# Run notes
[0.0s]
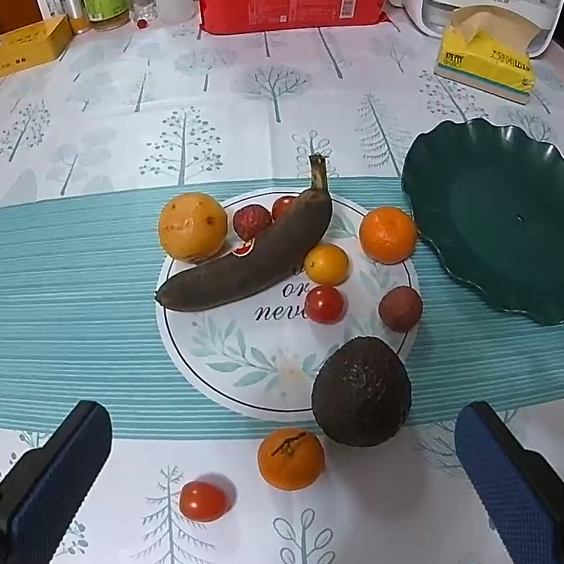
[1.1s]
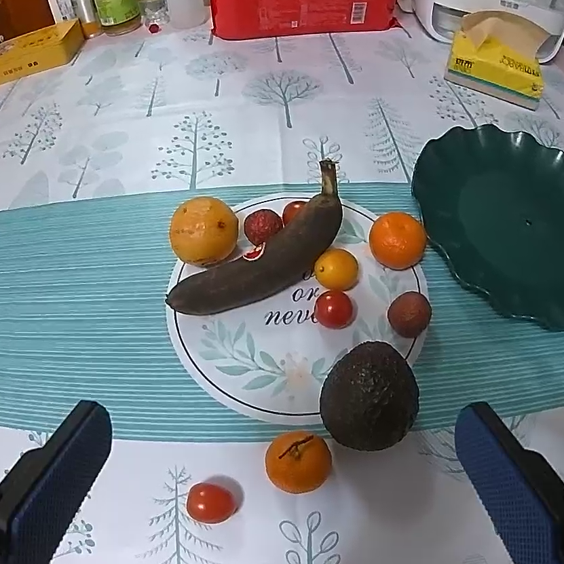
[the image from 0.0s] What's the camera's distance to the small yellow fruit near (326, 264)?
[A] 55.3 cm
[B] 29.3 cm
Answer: [B]
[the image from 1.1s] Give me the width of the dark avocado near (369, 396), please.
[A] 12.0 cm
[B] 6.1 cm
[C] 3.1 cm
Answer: [B]
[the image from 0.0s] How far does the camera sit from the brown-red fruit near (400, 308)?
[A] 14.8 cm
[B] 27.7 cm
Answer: [B]
